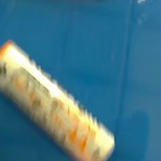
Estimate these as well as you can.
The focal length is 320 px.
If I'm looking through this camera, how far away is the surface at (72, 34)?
11.7 cm
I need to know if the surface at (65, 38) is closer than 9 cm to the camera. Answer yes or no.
No
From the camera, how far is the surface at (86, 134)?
10.4 cm
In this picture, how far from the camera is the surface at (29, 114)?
10.5 cm
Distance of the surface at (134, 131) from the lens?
11.8 cm
